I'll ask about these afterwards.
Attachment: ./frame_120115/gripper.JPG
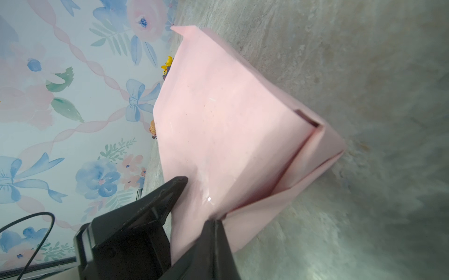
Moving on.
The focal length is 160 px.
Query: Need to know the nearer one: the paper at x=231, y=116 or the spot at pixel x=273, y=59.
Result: the paper at x=231, y=116
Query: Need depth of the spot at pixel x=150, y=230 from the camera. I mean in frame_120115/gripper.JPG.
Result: 6.2 inches
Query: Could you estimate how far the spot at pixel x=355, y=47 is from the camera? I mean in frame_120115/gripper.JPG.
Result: 4.4 inches
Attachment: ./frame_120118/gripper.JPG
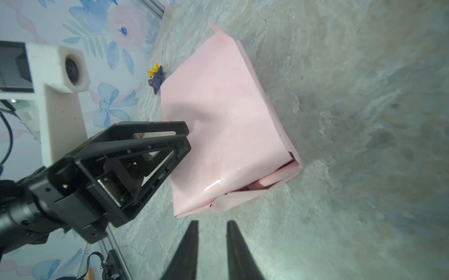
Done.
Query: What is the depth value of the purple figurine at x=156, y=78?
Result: 16.7 inches
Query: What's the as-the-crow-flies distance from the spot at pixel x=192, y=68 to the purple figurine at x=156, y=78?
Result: 10.0 inches
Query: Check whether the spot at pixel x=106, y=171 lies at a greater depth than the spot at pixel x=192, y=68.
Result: no
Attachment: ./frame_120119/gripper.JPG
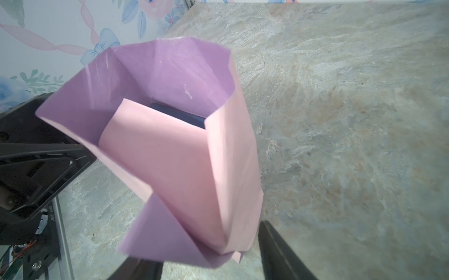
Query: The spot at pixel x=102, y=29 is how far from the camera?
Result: 20.2 inches
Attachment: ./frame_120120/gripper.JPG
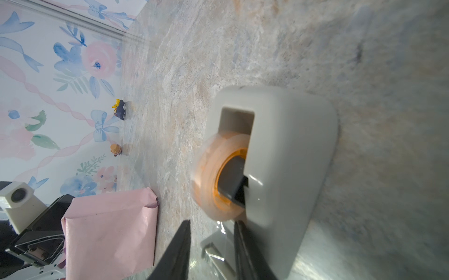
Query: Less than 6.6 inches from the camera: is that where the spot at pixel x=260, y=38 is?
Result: yes
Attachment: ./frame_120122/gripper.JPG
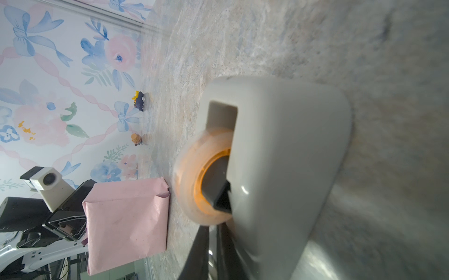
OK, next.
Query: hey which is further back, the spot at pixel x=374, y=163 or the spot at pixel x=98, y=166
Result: the spot at pixel x=98, y=166
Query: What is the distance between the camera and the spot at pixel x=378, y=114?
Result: 2.4 inches
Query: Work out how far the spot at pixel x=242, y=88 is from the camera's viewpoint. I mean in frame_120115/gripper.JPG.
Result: 3.7 inches
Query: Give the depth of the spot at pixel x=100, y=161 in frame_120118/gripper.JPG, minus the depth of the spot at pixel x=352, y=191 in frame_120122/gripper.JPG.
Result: 2.0 inches
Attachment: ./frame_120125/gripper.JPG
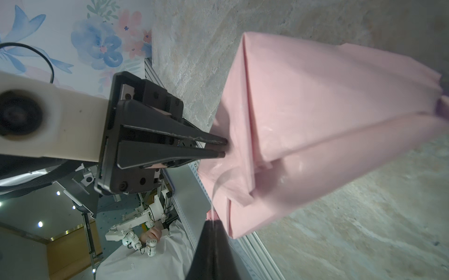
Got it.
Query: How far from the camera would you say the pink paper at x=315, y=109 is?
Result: 1.9 inches
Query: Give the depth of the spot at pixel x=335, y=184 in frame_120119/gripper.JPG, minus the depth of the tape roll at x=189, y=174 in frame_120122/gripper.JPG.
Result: 5.0 inches
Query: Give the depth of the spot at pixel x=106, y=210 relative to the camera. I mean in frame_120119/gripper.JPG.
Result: 12.0 inches
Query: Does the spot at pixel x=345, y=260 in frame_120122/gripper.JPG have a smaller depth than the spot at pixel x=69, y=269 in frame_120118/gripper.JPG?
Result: yes
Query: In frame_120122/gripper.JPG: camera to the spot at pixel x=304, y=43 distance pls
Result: 3.4 inches
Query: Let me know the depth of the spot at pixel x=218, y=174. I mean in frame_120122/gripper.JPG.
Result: 2.7 inches
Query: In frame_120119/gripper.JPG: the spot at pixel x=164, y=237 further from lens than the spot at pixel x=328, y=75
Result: no
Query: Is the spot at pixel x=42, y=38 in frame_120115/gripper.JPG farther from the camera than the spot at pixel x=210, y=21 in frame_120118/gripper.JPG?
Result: yes
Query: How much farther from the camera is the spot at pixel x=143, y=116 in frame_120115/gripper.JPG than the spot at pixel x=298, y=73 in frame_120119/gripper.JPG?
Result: 12.4 inches
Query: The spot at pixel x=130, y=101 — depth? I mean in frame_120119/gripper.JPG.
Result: 5.4 inches
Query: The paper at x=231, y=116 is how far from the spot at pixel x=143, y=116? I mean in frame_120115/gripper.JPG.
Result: 23.0 inches
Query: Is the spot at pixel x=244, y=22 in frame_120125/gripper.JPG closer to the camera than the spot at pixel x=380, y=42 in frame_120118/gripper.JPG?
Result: no
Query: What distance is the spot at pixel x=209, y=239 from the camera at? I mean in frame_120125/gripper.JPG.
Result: 3.0 inches
